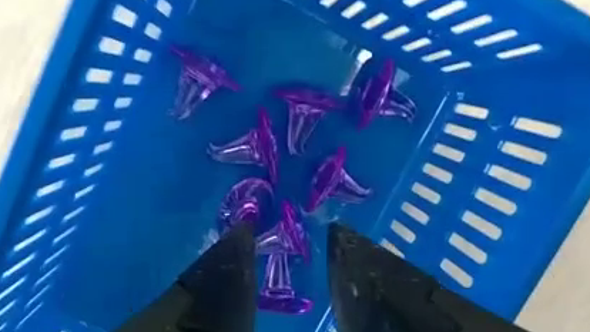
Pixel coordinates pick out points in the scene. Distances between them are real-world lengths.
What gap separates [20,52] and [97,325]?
0.297 ft

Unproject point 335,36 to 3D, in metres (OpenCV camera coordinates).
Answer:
(0.012, -0.039, 0.140)

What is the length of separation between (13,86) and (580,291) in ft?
0.698

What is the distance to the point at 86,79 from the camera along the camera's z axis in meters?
0.091

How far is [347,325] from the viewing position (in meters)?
0.092

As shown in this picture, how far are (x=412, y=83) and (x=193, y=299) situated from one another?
10.6 cm

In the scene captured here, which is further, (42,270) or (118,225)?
(118,225)

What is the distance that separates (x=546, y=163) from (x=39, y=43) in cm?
14.1

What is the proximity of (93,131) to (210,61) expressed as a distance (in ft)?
0.134

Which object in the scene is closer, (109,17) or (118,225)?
(109,17)

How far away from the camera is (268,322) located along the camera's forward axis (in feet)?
0.521

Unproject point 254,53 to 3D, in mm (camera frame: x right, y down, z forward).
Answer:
(-12, -34, 137)

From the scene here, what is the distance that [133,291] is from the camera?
0.148 m

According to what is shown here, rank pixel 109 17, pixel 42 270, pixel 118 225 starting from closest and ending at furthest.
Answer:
pixel 109 17 < pixel 42 270 < pixel 118 225

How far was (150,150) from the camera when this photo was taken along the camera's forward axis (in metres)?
0.138

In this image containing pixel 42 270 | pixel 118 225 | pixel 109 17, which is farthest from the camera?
pixel 118 225

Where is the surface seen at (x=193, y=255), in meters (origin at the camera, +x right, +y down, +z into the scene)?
(-0.034, 0.029, 0.149)

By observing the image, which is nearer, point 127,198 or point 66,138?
point 66,138

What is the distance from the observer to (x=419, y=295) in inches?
2.85

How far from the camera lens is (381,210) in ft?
0.515

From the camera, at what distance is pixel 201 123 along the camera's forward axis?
140 mm

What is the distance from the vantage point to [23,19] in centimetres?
12.9
